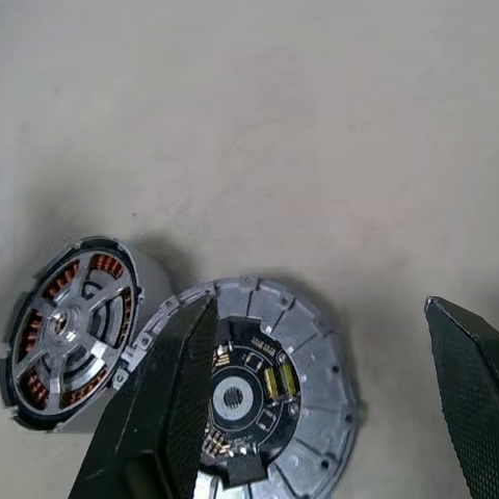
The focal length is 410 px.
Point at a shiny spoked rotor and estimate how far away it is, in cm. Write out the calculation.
Pixel: (69, 331)
Edges: (25, 424), (116, 241)
Apparent span = √((116 − 25)² + (424 − 241)²) = 204 px
True span ≈ 8.8 cm
Depth = focal length × true span ÷ apparent span = 410 × 8.8 ÷ 204 = 17.7 cm
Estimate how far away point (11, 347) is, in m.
0.20
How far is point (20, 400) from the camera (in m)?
0.18
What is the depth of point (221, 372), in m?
0.15
